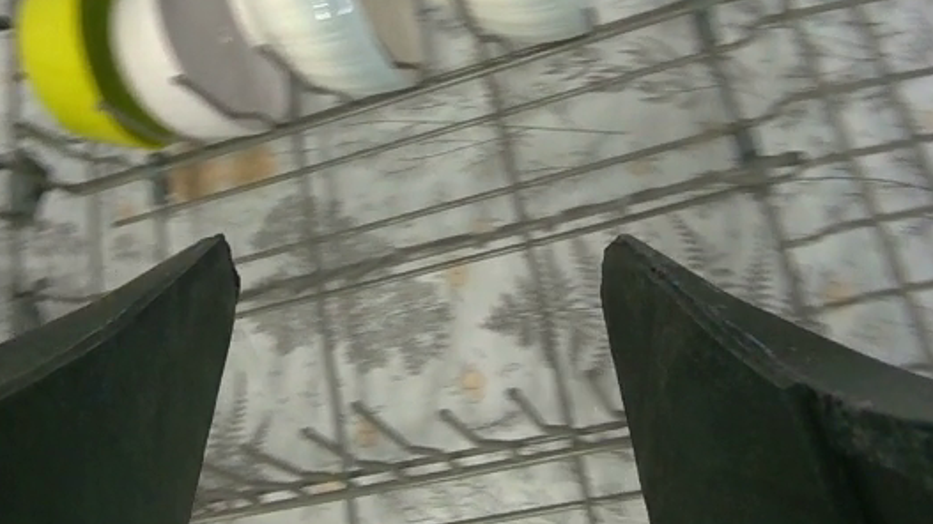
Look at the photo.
<question>For someone facing the lens head-on, which arm, right or left, could reach the yellow-green bowl seen at column 71, row 69 without crossing their body?</question>
<answer>right</answer>
<question>Which side of centre would the yellow-green bowl seen at column 71, row 69 appear on in a copy of this photo wrongly mirrored left-to-right twice, left or right?</question>
<answer>left</answer>
